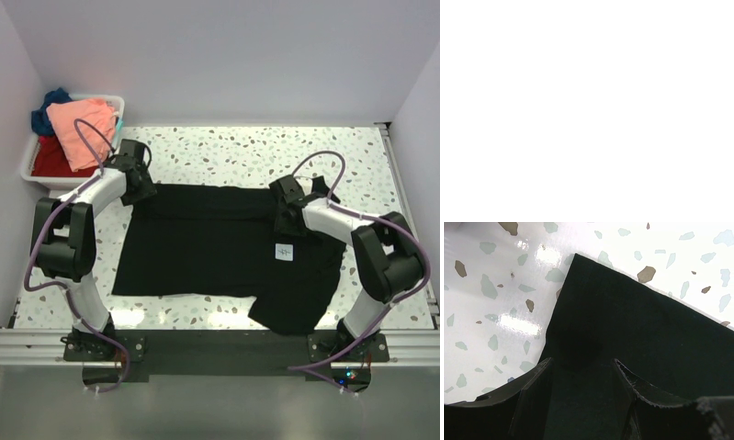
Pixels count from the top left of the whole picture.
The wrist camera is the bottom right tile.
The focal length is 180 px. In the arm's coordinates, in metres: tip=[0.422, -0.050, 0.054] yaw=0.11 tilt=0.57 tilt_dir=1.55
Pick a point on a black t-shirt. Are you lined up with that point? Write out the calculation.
Black t-shirt: pixel (639, 326)
Where the gripper would land: (580, 346)
Error right in the picture ≈ 0.061 m
Error up in the picture ≈ 0.020 m
Picture right, in the arm's axes = (cos(yaw), sin(yaw)) = (cos(0.11), sin(0.11)) = (0.994, 0.110)
Picture up, in the arm's axes = (-sin(yaw), cos(yaw)) = (-0.110, 0.994)
Move = error right × picture right + error up × picture up = 0.061 × (0.994, 0.110) + 0.020 × (-0.110, 0.994) = (0.058, 0.027) m
New position = tip + move = (0.422, -0.050) + (0.058, 0.027) = (0.480, -0.023) m
Length of the move = √(0.058² + 0.027²) = 0.064 m
Lined up (within 0.02 m)? 0.064 ≥ 0.02, so no
